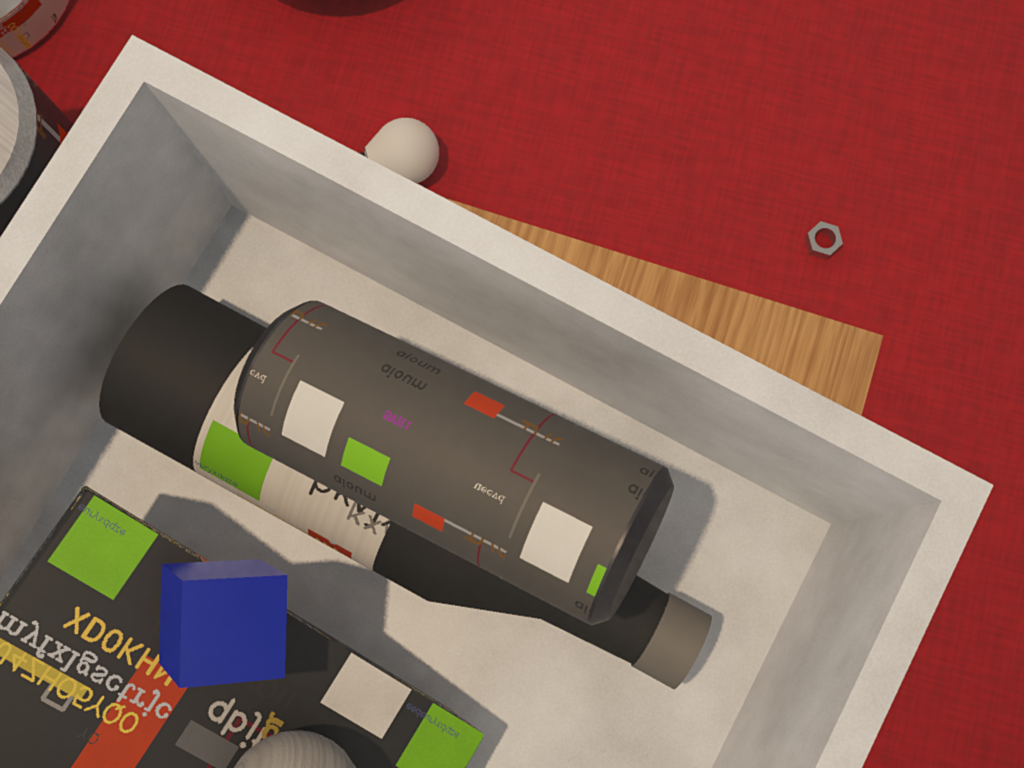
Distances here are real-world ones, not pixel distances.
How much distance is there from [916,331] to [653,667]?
0.181 meters

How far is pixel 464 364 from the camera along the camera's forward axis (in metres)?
0.463

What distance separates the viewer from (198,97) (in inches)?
14.12

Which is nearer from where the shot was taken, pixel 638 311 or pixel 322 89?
pixel 638 311

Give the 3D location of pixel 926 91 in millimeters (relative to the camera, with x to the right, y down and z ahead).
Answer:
(178, -125, 489)

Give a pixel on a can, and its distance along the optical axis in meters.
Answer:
(453, 458), 0.333 meters

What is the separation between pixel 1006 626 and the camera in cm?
44.8

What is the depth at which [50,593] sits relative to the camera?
1.158 feet

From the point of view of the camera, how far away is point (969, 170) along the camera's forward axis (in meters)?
0.482

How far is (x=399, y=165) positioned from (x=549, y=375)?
104mm

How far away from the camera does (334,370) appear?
34.6 centimetres

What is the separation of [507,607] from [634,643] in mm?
47

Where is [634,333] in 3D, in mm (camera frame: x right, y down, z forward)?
(37, -15, 346)

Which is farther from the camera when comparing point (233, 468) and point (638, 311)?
point (233, 468)

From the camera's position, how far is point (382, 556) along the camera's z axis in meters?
0.401

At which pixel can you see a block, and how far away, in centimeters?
(222, 622), 33.8 centimeters

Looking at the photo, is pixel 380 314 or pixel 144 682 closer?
pixel 144 682

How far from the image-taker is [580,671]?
0.441m

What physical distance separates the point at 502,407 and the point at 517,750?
16.3 centimetres
